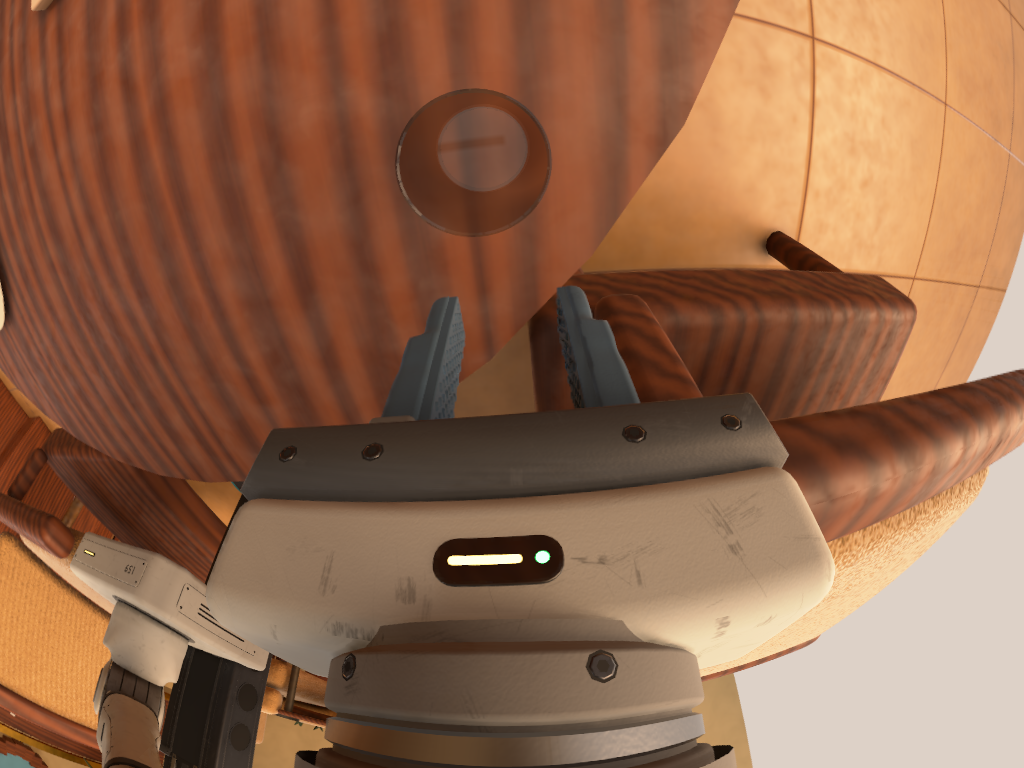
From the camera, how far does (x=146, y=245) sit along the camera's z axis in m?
0.252

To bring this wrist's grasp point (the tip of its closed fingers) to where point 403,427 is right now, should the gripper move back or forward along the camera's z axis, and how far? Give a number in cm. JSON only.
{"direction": "back", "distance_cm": 8.2}

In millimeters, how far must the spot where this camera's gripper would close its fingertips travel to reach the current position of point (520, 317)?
165

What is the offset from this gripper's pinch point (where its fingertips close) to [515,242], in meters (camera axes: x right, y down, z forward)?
(0.004, -0.076, 0.122)

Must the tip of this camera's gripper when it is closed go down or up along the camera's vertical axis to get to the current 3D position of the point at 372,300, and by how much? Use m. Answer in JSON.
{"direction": "up", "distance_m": 0.039}

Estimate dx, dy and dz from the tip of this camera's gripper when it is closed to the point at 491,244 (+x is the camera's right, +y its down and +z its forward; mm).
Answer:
(-14, -75, 123)

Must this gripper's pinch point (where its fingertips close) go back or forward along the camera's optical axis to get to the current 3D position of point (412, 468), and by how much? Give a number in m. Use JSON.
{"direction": "back", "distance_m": 0.091}

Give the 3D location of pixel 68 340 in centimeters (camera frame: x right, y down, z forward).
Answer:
(-62.1, -6.1, 30.3)

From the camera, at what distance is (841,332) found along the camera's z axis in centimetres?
44.6

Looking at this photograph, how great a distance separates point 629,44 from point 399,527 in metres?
0.298

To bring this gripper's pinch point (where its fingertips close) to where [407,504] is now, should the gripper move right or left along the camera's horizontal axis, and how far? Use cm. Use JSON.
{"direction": "left", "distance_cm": 1.7}

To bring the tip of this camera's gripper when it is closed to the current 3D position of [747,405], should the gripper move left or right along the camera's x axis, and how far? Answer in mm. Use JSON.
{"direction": "right", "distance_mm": 51}

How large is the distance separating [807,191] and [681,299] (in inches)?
25.75

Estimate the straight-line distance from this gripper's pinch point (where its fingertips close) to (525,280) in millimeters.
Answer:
151

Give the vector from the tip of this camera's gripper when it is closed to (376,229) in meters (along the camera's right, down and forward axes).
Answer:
(-0.101, -0.087, 0.111)

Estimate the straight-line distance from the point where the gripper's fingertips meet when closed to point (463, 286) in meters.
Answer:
0.156

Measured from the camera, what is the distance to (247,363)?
343 millimetres

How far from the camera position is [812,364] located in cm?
48.2

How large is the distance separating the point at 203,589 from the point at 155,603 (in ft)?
0.303

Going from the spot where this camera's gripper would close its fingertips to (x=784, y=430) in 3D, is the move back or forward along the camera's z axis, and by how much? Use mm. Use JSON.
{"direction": "forward", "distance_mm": 45}
